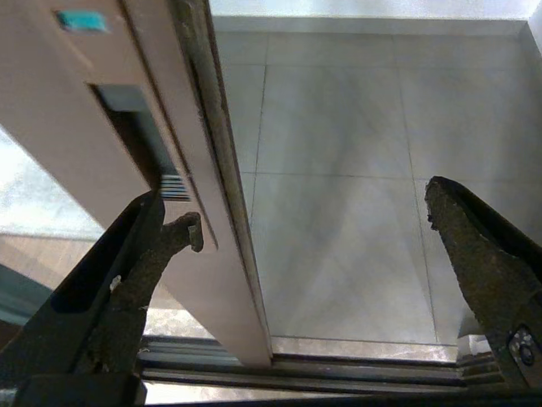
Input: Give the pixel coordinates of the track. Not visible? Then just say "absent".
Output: [358, 370]
